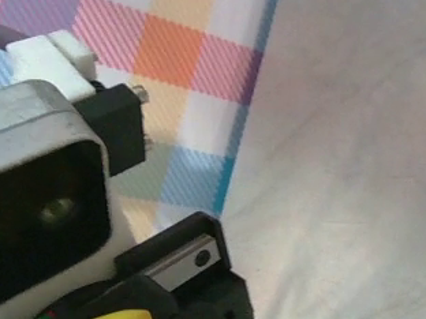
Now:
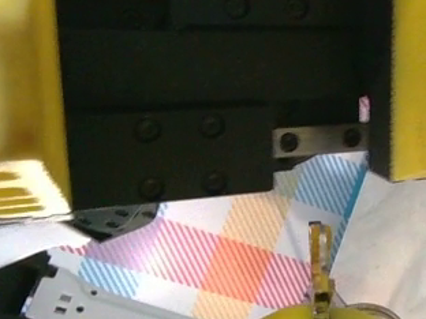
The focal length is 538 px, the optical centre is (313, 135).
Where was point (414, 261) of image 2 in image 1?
[297, 266]
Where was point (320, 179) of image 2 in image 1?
[185, 178]
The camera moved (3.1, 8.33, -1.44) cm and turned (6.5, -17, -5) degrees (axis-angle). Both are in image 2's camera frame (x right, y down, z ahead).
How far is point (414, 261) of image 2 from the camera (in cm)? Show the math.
Match in image 1: (297, 266)
Lens distortion: small
With the camera's turn undone = (297, 266) rotated by (-6.5, 17, 5) degrees = (447, 344)
Disparity in y = 344 − 261 = 83 px
Pixels from centre = 344 − 135 = 209 px
Depth = (focal length × move down − pixels from centre × move ahead) / disparity = (538 × 8.33 − 209 × (-1.44)) / 83 = (4481.54 − (-300.96)) / 83 = 4782.5 / 83 = 57.6 cm
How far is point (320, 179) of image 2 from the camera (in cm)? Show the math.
Match in image 1: (185, 178)
Lens distortion: small
With the camera's turn undone = (185, 178) rotated by (-6.5, 17, 5) degrees = (340, 234)
Disparity in y = 234 − 179 = 55 px
Pixels from centre = 234 − 135 = 99 px
Depth = (focal length × move down − pixels from centre × move ahead) / disparity = (538 × 8.33 − 99 × (-1.44)) / 55 = (4481.54 − (-142.56)) / 55 = 4624.1 / 55 = 84.1 cm
